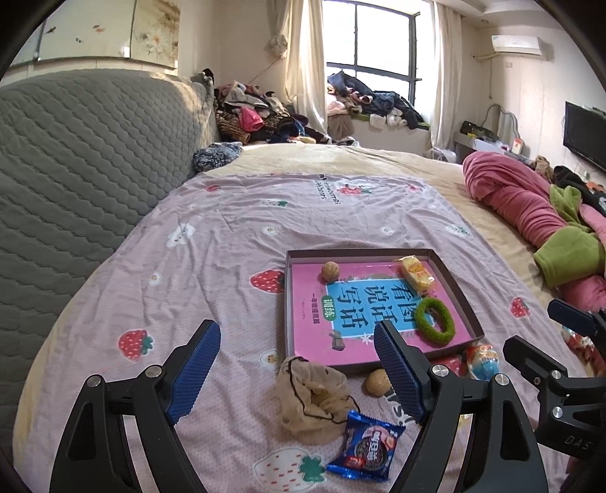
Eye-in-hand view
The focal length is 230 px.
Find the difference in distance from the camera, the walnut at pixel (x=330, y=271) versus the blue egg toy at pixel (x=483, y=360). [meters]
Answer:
0.179 meters
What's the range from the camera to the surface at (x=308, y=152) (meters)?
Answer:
1.250 meters
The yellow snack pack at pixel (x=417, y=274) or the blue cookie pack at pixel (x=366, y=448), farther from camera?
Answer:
The yellow snack pack
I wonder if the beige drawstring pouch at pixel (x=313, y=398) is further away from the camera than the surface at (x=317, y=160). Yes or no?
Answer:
No
